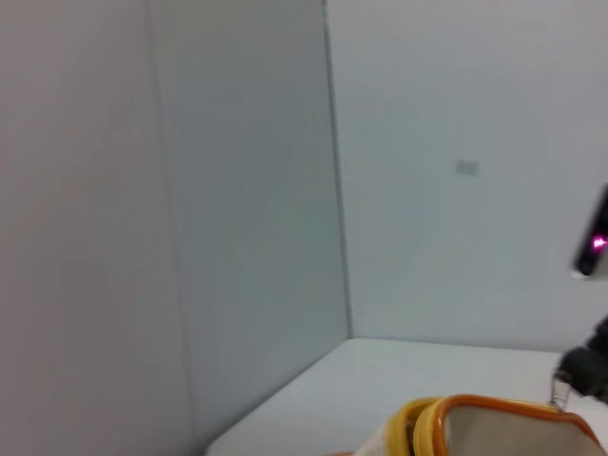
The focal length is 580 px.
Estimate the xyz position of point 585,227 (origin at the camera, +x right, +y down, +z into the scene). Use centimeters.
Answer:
(39.3, -0.4, 79.8)

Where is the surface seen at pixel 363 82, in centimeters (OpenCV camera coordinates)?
(10.5, -23.8, 92.9)

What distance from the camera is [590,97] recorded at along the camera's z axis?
0.78m

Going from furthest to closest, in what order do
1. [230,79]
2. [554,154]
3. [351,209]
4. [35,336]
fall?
[351,209] → [554,154] → [230,79] → [35,336]

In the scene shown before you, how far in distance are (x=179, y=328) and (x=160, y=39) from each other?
29.7cm

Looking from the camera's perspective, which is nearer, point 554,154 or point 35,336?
point 35,336

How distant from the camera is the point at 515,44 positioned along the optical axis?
81.7 cm

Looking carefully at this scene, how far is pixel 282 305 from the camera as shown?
785mm

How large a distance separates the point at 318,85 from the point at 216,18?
26.6 centimetres

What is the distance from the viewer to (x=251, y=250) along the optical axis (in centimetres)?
72.4

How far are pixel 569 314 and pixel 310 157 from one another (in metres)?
0.43

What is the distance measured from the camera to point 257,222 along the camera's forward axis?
741 millimetres

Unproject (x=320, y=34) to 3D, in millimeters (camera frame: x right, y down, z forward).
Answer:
(37, -314, 931)

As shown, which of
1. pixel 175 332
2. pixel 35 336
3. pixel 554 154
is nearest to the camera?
pixel 35 336

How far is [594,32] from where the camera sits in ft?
2.53

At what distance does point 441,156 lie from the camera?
88.1cm

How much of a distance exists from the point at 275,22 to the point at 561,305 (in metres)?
0.56

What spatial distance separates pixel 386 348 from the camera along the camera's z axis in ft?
2.96

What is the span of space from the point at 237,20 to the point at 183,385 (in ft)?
1.45

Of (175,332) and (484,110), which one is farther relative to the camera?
(484,110)

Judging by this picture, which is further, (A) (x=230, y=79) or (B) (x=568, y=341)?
(B) (x=568, y=341)

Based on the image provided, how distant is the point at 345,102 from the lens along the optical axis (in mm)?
947

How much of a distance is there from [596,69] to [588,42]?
38mm
